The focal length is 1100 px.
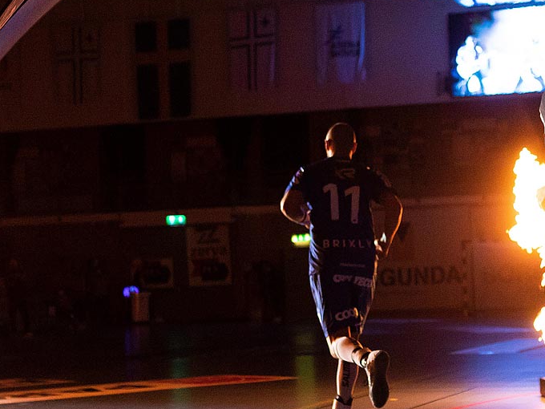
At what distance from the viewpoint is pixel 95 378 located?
1358 cm

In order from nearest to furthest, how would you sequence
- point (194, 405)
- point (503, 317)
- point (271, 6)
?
point (194, 405) < point (503, 317) < point (271, 6)

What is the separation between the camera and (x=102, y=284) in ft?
105

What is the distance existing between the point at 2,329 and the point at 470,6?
47.4ft

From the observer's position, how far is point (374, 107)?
1209 inches

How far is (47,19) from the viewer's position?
106 ft

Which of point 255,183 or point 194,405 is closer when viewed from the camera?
point 194,405

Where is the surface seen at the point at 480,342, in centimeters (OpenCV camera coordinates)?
(329, 218, 1710)

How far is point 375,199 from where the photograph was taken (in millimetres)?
7359

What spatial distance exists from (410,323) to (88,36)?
537 inches

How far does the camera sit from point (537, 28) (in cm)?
2803

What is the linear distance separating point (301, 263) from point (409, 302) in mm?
3644

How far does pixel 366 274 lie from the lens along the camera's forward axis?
24.1ft

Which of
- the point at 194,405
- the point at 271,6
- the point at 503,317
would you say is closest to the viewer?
the point at 194,405

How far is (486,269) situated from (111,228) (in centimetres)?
1159

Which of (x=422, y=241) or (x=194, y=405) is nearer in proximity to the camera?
(x=194, y=405)

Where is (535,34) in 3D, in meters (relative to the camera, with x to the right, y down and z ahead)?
(6.86, -4.45, 28.09)

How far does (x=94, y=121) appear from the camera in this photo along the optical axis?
106ft

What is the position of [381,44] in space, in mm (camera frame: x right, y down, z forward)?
(3000, -4374, 29861)

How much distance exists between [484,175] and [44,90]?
13.0 m

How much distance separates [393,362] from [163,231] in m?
19.4

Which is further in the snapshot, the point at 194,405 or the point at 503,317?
the point at 503,317

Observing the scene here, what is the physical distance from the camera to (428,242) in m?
29.3
